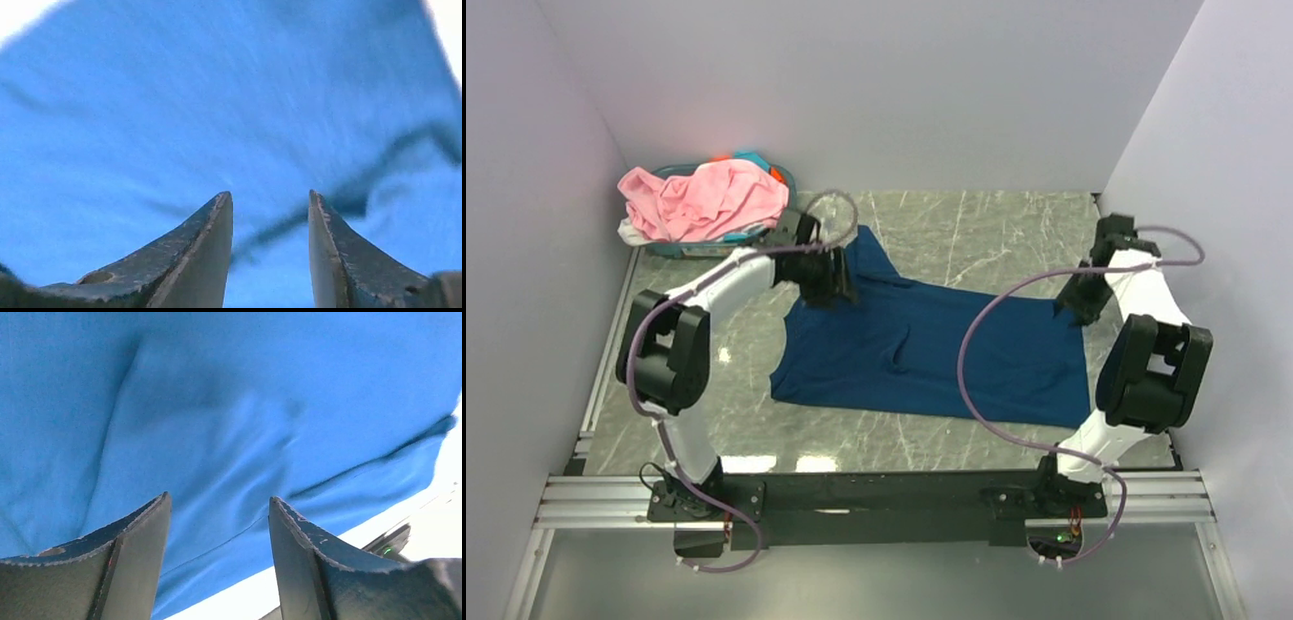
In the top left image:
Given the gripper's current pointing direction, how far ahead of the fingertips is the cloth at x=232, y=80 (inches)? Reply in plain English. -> The gripper's remaining advance to be level with the cloth at x=232, y=80 is 3.1 inches.
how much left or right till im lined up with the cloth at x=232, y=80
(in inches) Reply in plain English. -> The sideways correction needed to align the end effector with the cloth at x=232, y=80 is 0.8 inches left.
